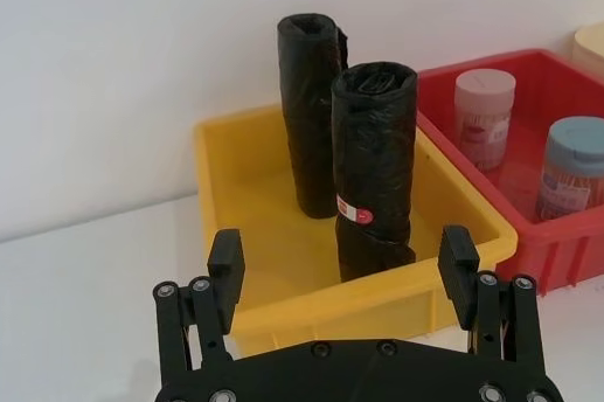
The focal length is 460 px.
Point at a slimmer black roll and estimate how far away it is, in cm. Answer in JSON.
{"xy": [312, 44], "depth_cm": 30.0}
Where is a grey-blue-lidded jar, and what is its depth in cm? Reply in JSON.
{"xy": [588, 146], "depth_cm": 30.5}
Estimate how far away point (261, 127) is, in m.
0.412
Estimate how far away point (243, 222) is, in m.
0.407
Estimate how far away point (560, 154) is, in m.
0.315
